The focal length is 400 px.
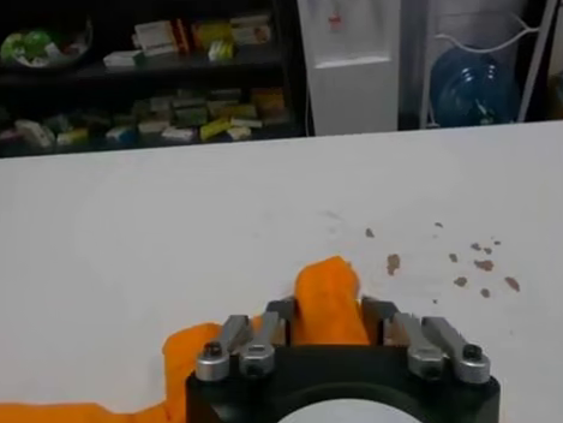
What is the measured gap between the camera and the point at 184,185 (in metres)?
0.346

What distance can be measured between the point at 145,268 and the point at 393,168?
0.657 ft

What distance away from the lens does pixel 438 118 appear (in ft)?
4.518

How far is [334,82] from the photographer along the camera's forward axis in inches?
51.51

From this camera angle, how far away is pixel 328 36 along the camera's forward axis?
1230 millimetres

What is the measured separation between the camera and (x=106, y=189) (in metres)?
0.361

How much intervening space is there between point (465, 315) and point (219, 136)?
1.550 meters

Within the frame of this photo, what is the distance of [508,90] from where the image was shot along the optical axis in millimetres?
1266

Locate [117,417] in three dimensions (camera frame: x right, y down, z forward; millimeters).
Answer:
(-83, 104, 202)

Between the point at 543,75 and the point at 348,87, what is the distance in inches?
29.47

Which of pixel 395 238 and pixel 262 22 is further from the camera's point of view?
pixel 262 22

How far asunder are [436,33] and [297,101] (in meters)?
0.596

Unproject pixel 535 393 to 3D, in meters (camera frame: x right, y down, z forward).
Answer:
(0.121, 0.086, 0.177)

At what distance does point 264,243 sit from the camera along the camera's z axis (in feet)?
0.916

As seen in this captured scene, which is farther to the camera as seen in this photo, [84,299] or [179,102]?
[179,102]

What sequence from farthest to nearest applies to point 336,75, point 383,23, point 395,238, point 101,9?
point 101,9, point 336,75, point 383,23, point 395,238

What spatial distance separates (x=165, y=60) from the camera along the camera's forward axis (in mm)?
1521

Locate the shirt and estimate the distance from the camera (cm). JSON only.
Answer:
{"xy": [328, 298], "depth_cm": 24.0}
